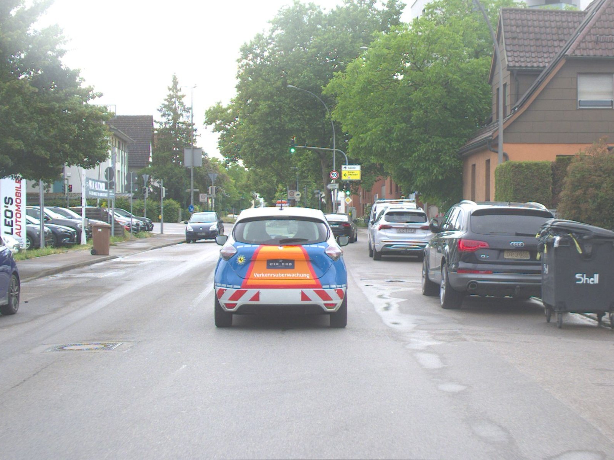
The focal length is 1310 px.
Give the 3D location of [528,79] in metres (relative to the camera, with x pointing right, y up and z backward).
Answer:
(7.57, 5.11, -44.83)

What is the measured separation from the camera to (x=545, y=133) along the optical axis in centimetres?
4224

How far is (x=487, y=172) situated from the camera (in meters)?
49.5

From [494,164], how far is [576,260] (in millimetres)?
29072

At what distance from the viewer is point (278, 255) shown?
52.4 feet

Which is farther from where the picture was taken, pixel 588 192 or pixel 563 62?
pixel 563 62

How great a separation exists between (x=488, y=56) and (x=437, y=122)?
19.4ft

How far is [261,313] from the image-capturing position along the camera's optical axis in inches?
628

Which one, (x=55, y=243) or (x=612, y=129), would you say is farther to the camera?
(x=55, y=243)

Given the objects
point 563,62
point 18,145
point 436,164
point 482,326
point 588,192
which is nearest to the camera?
point 482,326

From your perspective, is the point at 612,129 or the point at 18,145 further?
the point at 612,129

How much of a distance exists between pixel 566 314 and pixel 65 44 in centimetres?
1751

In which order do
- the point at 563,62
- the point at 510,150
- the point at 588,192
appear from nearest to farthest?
the point at 588,192 < the point at 510,150 < the point at 563,62

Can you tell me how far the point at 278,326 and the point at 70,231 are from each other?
126ft

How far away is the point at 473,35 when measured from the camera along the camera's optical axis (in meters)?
51.7

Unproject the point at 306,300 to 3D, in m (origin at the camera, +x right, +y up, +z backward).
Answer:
(-0.01, -0.85, -15.95)

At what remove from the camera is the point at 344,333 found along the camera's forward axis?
53.7 feet

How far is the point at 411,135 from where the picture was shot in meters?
51.3

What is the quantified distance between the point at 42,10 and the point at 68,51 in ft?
11.1

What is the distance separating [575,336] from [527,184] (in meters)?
21.3

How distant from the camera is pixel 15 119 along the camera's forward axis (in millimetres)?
30330

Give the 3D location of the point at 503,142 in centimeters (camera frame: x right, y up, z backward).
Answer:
(631, 279, -4217)

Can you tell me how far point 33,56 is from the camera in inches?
1345
